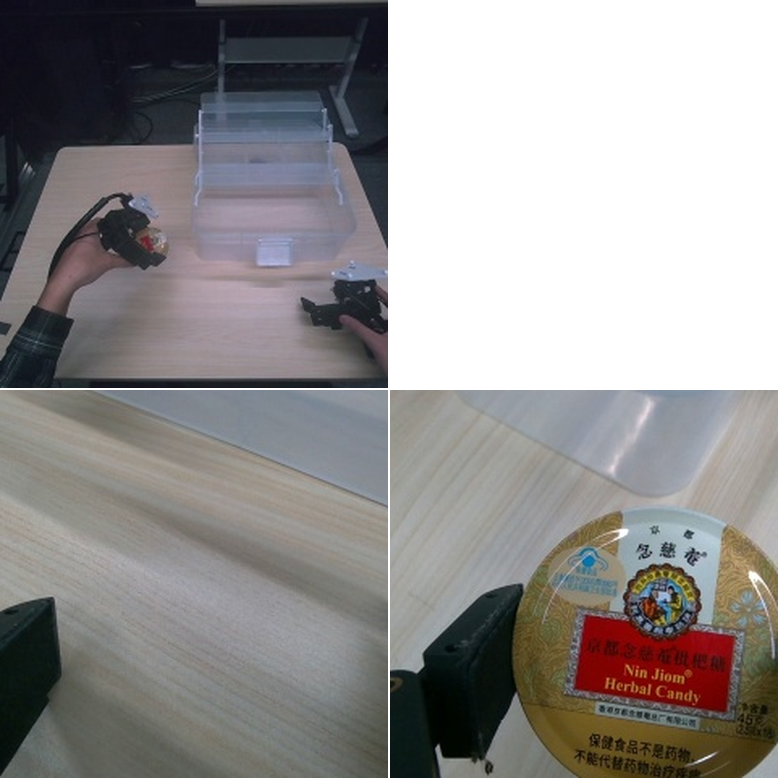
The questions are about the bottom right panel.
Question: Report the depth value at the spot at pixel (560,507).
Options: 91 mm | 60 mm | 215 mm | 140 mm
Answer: 215 mm

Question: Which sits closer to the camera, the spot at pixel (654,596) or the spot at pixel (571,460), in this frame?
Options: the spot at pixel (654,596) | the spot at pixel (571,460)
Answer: the spot at pixel (654,596)

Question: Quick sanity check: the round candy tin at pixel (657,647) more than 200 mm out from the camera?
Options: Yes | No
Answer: No

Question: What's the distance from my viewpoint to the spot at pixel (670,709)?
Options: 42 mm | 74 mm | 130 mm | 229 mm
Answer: 74 mm

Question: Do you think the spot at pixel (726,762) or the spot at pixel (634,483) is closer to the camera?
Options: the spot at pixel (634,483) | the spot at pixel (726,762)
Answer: the spot at pixel (726,762)

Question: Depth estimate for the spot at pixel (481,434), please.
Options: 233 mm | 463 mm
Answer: 233 mm

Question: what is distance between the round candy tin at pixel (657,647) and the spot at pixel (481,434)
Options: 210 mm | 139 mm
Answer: 210 mm

